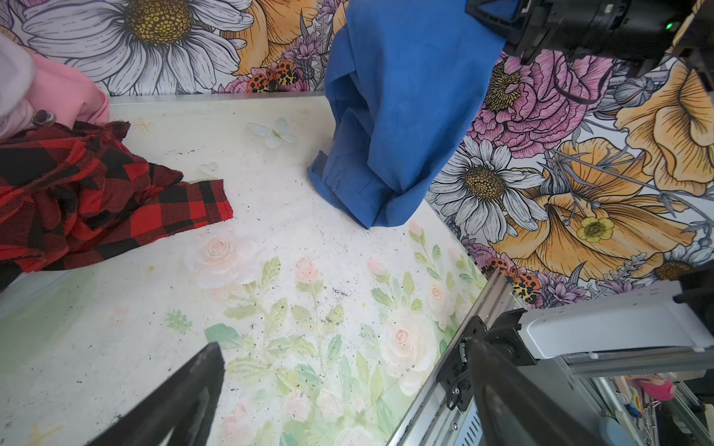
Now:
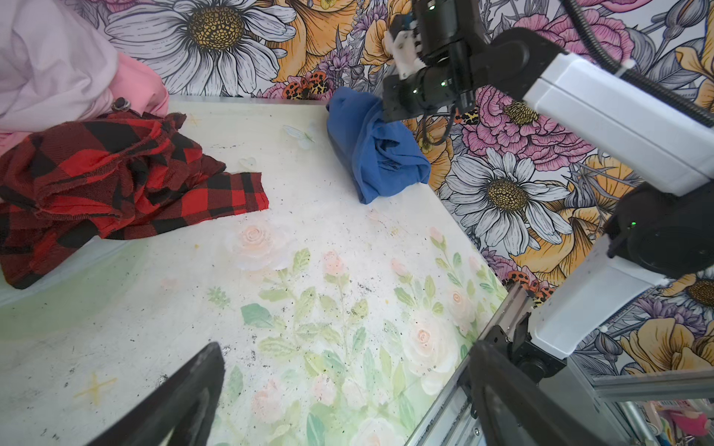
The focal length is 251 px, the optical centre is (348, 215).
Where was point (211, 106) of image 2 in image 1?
[163, 107]
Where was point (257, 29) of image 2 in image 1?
[209, 19]
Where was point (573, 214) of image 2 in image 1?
[549, 201]
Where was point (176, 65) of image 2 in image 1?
[118, 64]
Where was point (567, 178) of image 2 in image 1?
[542, 165]
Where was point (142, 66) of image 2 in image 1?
[70, 70]
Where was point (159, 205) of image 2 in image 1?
[102, 228]
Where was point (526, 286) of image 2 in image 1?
[505, 272]
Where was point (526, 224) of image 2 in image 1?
[503, 212]
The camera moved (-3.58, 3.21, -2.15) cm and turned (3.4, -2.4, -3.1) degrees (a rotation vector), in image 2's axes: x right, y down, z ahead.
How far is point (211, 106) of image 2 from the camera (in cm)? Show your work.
In image 1: (163, 107)
Lens distortion: small, but non-square pixels can throw off triangulation
Depth by eye ≈ 54.9 cm
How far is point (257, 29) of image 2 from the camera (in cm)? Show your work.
In image 1: (209, 19)
Lens distortion: small, but non-square pixels can throw off triangulation
Depth by eye ≈ 53.5 cm
